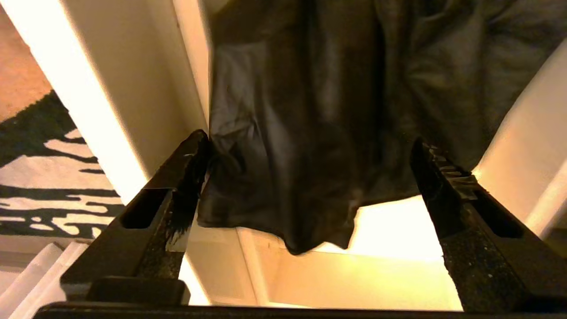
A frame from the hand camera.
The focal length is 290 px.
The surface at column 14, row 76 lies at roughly 58 centimetres from the camera.
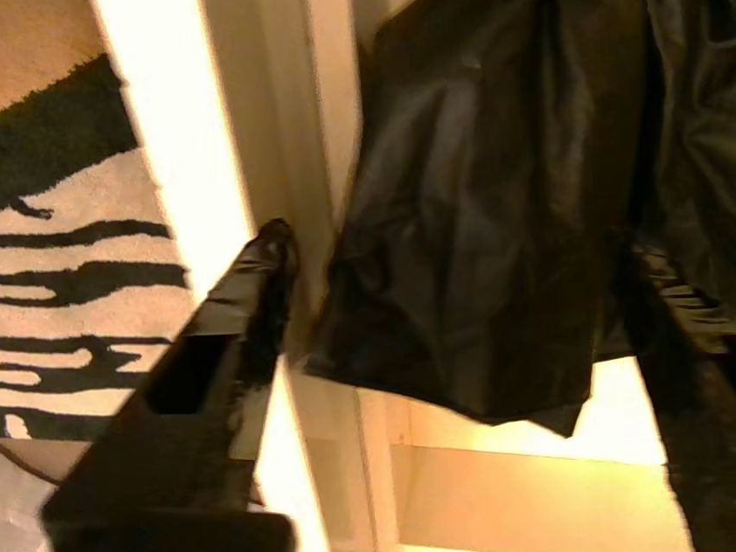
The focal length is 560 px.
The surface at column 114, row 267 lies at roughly 68 centimetres from the camera.
